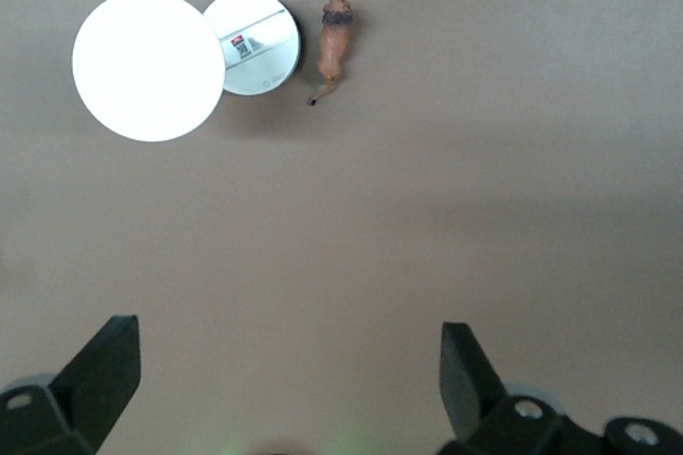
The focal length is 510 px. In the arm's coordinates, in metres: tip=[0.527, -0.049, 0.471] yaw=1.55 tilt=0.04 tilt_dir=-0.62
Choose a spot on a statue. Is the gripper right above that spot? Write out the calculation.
Statue: pixel (334, 49)
Spot straight below the gripper: (323, 161)
Gap right in the image ~ 0.015 m
Gap up in the image ~ 0.131 m
Image right, in the arm's axes = (cos(yaw), sin(yaw)) = (cos(1.55), sin(1.55)) = (0.021, 1.000)
Image up, in the arm's axes = (-sin(yaw), cos(yaw)) = (-1.000, 0.021)
Move = gap right * image right + gap up * image up = 0.015 * (0.021, 1.000) + 0.131 * (-1.000, 0.021) = (-0.131, 0.018) m
Target = tip + move = (0.527, -0.049) + (-0.131, 0.018) = (0.396, -0.031) m
Distance to move = sqrt((-0.131)**2 + 0.018**2) = 0.132 m
Lined up (within 0.02 m)? 0.132 >= 0.02, so no
